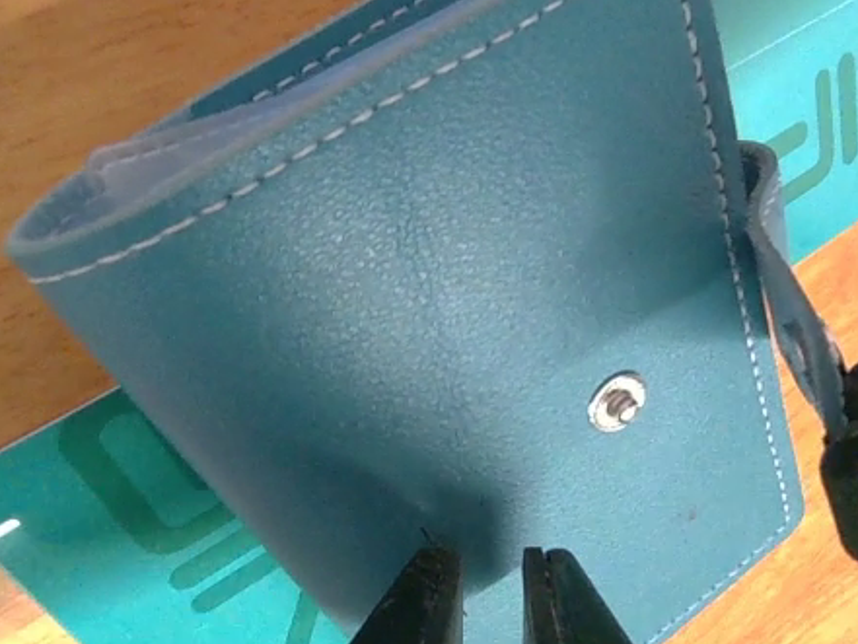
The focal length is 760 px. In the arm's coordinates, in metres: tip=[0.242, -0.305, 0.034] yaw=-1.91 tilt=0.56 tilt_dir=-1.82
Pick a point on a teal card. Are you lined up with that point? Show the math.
Teal card: pixel (90, 510)
Spot straight below the gripper: (481, 577)
Offset right in the image ≈ -0.041 m
Offset up in the image ≈ 0.012 m
Image right, in the arm's axes = (cos(yaw), sin(yaw)) = (cos(-1.91), sin(-1.91)) = (-0.333, -0.943)
Image up, in the arm's axes = (-sin(yaw), cos(yaw)) = (0.943, -0.333)
Move = offset right · image right + offset up · image up = -0.041 · (-0.333, -0.943) + 0.012 · (0.943, -0.333) = (0.025, 0.035) m
Target = tip + move = (0.242, -0.305) + (0.025, 0.035) = (0.267, -0.270) m
Distance to move = √(0.025² + 0.035²) = 0.043 m
Lined up (within 0.02 m)? 0.043 ≥ 0.02, so no
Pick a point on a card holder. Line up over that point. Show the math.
Card holder: pixel (430, 283)
Spot straight below the gripper: (481, 577)
Offset right in the image ≈ -0.006 m
Offset up in the image ≈ 0.042 m
Image right, in the arm's axes = (cos(yaw), sin(yaw)) = (cos(-1.91), sin(-1.91)) = (-0.333, -0.943)
Image up, in the arm's axes = (-sin(yaw), cos(yaw)) = (0.943, -0.333)
Move = offset right · image right + offset up · image up = -0.006 · (-0.333, -0.943) + 0.042 · (0.943, -0.333) = (0.042, -0.008) m
Target = tip + move = (0.242, -0.305) + (0.042, -0.008) = (0.284, -0.313) m
Distance to move = √(0.042² + (-0.008)²) = 0.043 m
Lined up to begin with (within 0.02 m)? 0.043 ≥ 0.02, so no
